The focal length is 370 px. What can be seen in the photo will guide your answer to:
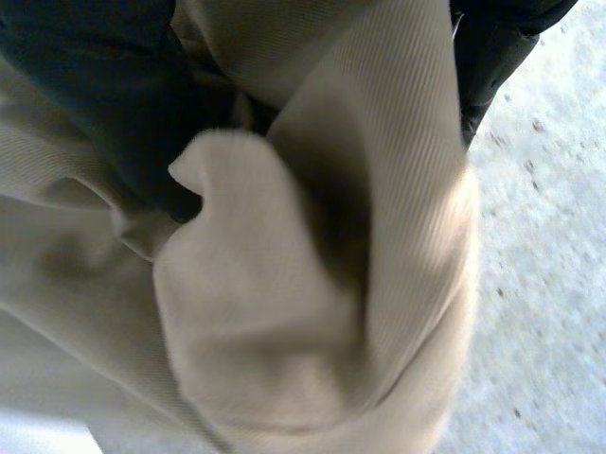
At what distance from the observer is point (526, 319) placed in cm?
42.4

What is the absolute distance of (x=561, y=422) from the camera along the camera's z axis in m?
0.402

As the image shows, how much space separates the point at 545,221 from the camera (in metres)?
0.445

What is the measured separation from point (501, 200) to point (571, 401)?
23.4 centimetres

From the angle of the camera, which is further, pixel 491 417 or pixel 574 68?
pixel 574 68

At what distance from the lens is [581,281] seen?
16.91 inches

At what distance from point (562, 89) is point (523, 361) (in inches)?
13.66

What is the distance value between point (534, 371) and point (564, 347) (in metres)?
0.044

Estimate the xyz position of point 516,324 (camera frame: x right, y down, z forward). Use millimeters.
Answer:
(248, 116, 423)

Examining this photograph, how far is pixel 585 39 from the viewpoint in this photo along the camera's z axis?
49.0 centimetres

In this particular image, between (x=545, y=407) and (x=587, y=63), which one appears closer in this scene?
(x=545, y=407)

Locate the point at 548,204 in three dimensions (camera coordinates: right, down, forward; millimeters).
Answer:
(303, -23, 449)

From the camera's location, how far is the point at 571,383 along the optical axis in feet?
1.341

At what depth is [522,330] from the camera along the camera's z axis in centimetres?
42.2

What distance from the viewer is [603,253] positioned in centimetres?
43.5

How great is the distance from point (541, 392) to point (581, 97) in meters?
0.367

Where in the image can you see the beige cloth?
(312, 284)
